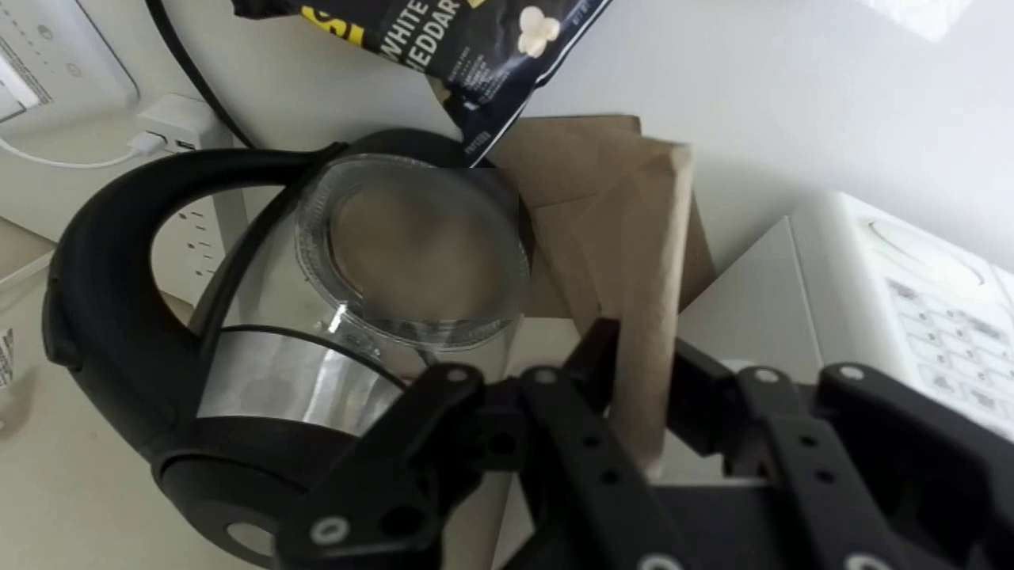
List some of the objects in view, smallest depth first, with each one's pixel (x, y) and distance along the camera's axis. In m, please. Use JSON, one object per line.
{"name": "black popcorn bag", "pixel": [483, 60], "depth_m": 0.255}
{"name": "white microwave", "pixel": [839, 278], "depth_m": 0.262}
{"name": "white power strip", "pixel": [54, 49], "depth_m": 0.350}
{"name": "black power cord", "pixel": [186, 62], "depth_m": 0.350}
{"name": "white usb charger", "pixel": [176, 123], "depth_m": 0.357}
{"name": "electric glass kettle", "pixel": [380, 259], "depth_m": 0.362}
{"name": "white cable", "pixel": [146, 144], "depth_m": 0.365}
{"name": "white power strip", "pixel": [189, 248], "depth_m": 0.434}

